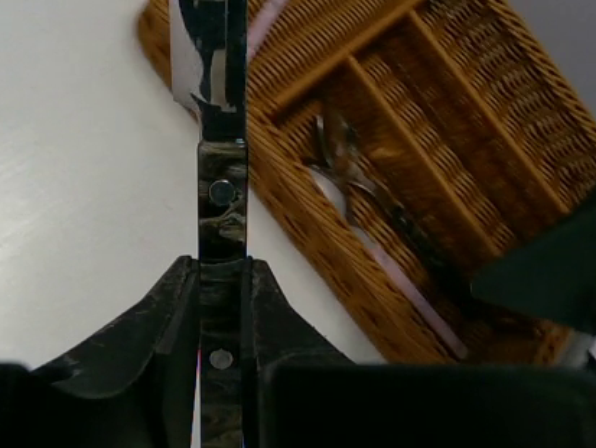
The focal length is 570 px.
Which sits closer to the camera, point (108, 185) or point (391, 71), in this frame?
Looks like point (108, 185).
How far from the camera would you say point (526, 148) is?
The camera is 56.1 cm from point (526, 148).
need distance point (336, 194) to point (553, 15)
The distance is about 31.7 cm.
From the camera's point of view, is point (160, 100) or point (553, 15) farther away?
Point (553, 15) lies farther out.
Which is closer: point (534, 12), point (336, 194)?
Point (336, 194) is in front.
